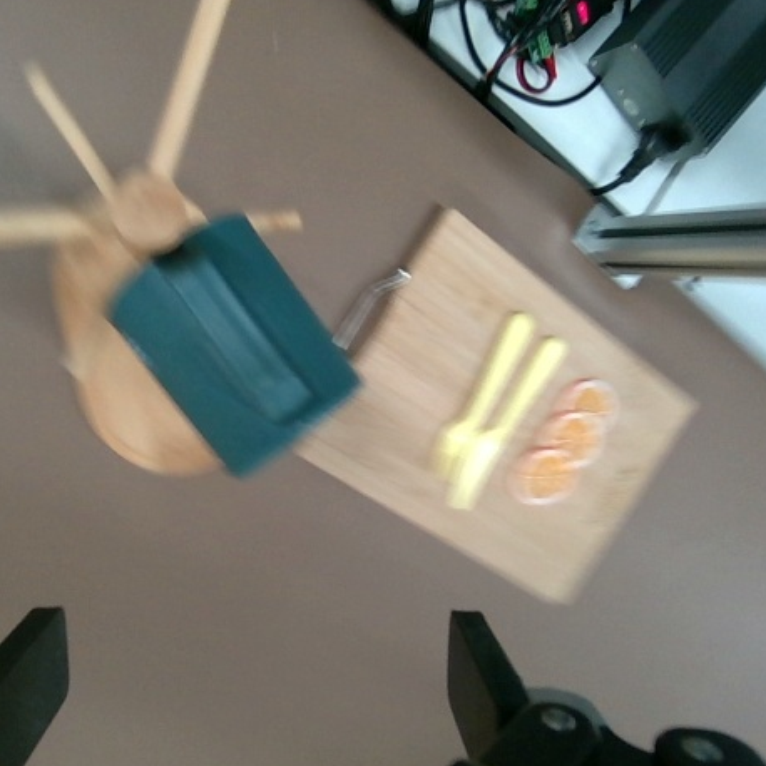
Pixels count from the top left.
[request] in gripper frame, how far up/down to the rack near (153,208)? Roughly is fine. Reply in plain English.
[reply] It's 121 millimeters up.
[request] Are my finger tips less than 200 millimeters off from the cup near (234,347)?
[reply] Yes
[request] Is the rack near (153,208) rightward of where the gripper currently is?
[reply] No
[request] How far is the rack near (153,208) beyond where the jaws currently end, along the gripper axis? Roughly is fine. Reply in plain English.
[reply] 56 millimeters or so.
